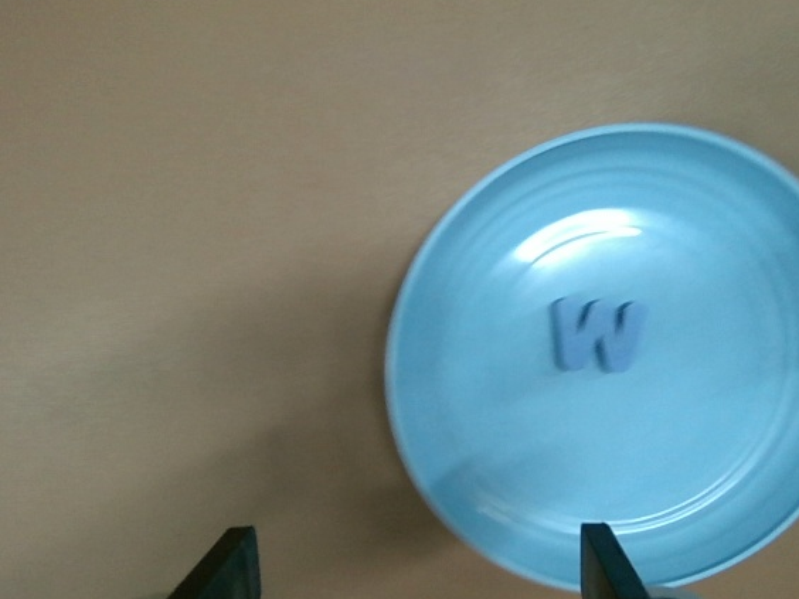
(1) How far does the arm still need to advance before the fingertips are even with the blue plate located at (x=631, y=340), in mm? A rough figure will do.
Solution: Around 79mm.
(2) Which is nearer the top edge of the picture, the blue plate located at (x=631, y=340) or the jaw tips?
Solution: The blue plate located at (x=631, y=340).
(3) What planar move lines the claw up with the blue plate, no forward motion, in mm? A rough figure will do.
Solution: 87mm right; 47mm up.
